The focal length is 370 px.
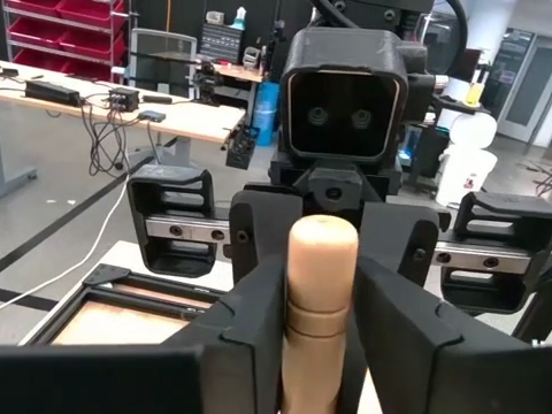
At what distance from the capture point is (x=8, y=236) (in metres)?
2.141

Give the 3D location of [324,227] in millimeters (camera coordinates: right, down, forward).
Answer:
(12, 5, 90)

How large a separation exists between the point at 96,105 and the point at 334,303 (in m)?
2.079

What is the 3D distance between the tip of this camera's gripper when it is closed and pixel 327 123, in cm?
7.6

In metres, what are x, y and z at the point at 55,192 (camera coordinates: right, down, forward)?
(-1.559, -0.101, 2.663)

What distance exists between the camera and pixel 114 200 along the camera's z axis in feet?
8.916

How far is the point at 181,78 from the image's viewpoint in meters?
2.970

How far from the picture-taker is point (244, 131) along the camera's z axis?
7.503 feet

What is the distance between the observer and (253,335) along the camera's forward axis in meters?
0.064

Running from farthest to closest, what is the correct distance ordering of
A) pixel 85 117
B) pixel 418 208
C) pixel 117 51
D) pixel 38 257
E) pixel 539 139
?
1. pixel 539 139
2. pixel 117 51
3. pixel 38 257
4. pixel 85 117
5. pixel 418 208

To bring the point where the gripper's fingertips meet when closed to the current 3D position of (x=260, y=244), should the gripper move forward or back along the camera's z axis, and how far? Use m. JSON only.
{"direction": "forward", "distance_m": 0.034}

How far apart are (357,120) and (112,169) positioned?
3.326 metres

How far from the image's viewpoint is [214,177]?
11.062 ft

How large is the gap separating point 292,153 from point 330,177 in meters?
0.026

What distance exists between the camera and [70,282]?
1.899 m

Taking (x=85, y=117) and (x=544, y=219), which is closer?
(x=544, y=219)

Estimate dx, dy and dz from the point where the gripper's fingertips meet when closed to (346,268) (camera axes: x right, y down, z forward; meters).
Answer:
(0.004, -0.005, -0.021)

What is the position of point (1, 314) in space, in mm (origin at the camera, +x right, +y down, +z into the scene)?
(-1202, 472, 1643)

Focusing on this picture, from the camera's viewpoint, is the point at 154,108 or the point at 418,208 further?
the point at 154,108

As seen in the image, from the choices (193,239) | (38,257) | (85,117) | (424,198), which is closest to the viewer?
(193,239)

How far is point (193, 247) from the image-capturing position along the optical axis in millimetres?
199

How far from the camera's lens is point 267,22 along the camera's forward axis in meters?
4.409

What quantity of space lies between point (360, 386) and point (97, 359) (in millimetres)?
90

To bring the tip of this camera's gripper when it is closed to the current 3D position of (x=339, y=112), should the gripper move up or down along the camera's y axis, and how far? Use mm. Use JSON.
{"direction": "up", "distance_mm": 59}

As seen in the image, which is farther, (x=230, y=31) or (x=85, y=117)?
(x=230, y=31)

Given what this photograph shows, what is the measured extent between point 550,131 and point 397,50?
6.434m

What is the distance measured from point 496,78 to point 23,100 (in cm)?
559.7
